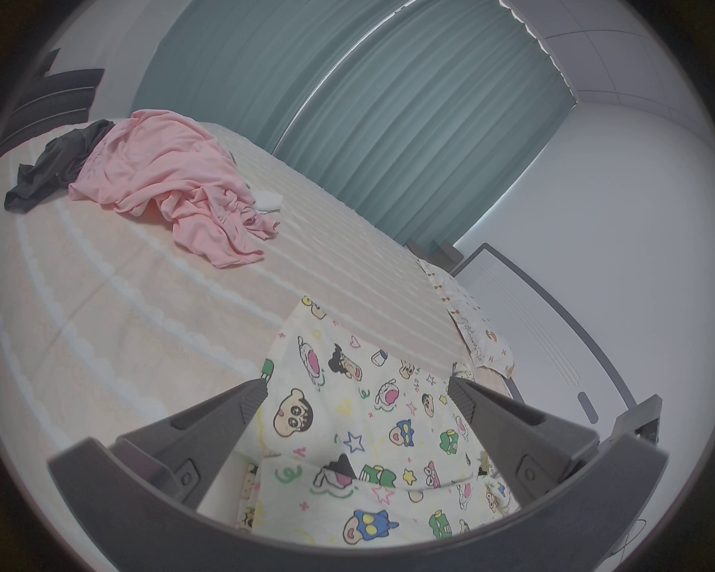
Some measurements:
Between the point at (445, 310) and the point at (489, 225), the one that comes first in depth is the point at (445, 310).
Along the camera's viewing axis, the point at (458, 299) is 86.6 centimeters out.
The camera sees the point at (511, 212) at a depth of 123.0 centimeters.
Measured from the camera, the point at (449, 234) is 164.0 centimeters away.
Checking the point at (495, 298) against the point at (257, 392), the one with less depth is the point at (257, 392).
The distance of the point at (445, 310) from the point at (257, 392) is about 87.2 centimeters.
